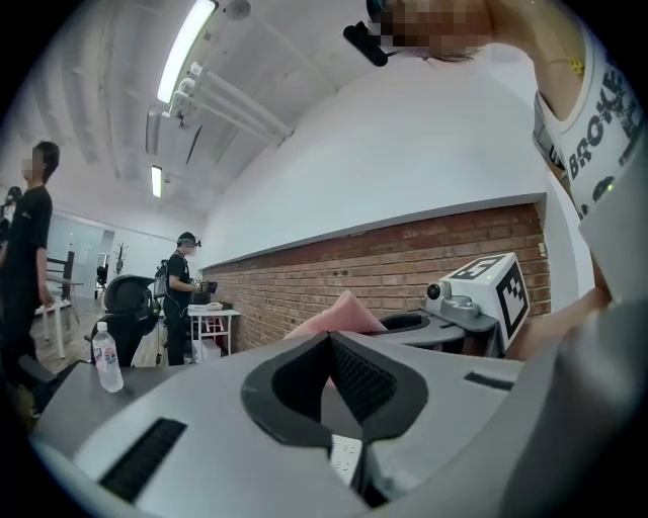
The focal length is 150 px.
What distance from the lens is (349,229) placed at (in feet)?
2.740

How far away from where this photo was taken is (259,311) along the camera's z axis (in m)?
1.461

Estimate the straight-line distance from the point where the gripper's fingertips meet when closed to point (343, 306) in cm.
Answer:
1.8

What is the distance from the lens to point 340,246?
986 mm

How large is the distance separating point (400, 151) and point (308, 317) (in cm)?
119.3

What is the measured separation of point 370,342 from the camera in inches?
3.36

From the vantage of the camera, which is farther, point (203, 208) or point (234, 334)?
point (203, 208)

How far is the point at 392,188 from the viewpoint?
68.3cm

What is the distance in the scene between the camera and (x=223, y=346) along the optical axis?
6.326ft

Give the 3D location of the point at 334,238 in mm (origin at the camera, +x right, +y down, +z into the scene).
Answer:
(70, -131, 1027)

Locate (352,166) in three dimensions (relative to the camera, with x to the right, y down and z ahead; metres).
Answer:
(0.177, -0.567, 0.861)

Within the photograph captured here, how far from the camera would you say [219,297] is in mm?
2397

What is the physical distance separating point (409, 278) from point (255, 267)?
151.8cm

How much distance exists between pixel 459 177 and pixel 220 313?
7.744 feet

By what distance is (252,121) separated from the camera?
1.253 m

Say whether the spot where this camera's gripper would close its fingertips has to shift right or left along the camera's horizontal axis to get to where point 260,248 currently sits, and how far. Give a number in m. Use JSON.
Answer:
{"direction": "left", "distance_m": 0.611}

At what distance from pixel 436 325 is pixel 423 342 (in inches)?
1.36

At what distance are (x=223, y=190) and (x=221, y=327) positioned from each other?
3.043m

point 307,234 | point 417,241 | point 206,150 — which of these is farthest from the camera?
point 206,150

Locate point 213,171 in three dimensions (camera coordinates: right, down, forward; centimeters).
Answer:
(-223.8, -173.8, 244.6)

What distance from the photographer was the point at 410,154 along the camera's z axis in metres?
0.639

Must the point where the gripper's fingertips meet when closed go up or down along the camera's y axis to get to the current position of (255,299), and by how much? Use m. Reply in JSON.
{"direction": "down", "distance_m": 0.406}

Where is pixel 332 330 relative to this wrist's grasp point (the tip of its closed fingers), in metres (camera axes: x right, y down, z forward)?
(-0.002, 0.002, 0.001)

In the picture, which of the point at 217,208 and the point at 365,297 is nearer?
the point at 365,297

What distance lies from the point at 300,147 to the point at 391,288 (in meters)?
1.488

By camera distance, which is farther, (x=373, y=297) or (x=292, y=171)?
(x=292, y=171)

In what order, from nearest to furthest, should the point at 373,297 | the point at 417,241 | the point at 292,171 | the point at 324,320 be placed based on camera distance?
the point at 324,320 < the point at 417,241 < the point at 373,297 < the point at 292,171
